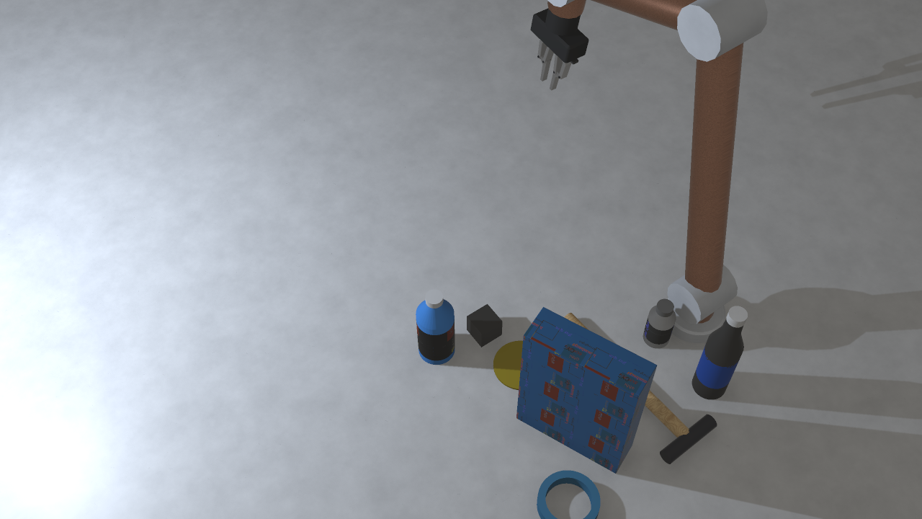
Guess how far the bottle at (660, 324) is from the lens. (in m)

1.7

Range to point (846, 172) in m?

2.0

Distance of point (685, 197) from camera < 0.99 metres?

No

